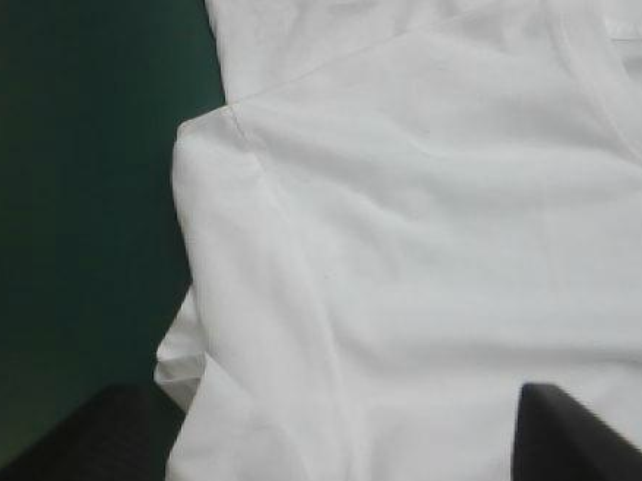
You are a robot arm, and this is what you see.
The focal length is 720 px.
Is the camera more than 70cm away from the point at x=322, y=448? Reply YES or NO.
NO
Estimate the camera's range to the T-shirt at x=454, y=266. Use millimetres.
approximately 325mm
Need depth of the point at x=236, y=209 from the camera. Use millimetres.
approximately 311mm
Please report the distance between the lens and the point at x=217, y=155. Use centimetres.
approximately 32cm
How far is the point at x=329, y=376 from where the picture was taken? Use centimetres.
approximately 30cm
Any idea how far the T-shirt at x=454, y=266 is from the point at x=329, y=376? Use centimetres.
approximately 8cm
